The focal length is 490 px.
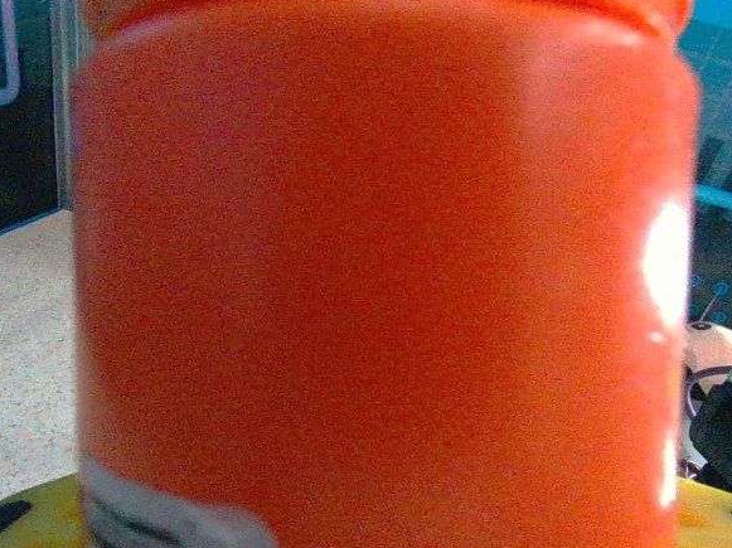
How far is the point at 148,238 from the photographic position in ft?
0.175

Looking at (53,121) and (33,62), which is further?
(53,121)

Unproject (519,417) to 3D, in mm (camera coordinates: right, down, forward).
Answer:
(16, 15, 51)

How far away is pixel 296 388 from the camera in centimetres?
4.9

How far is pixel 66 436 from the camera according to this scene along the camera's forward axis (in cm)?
35.8

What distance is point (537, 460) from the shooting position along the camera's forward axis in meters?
0.052

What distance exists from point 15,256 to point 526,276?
64.2 centimetres

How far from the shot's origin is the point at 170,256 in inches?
2.06

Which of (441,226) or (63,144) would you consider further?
(63,144)

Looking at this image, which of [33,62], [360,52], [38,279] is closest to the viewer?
[360,52]

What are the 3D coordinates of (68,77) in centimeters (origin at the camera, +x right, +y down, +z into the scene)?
(-38.1, -25.2, 62.6)

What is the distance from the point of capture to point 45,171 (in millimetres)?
655

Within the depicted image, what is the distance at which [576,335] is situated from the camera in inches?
2.08

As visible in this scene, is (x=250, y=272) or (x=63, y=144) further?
(x=63, y=144)

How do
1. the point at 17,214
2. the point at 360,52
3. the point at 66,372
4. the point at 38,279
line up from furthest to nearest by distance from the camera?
the point at 17,214 > the point at 38,279 > the point at 66,372 > the point at 360,52

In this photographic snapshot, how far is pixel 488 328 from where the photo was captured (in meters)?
0.050

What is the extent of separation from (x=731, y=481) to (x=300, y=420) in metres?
0.425

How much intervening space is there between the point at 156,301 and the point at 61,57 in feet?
2.360

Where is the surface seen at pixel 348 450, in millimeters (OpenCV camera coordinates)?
(-2, 18, 49)

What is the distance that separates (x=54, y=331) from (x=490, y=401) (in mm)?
505

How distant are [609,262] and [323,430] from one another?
3.6 centimetres

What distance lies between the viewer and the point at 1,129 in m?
0.570
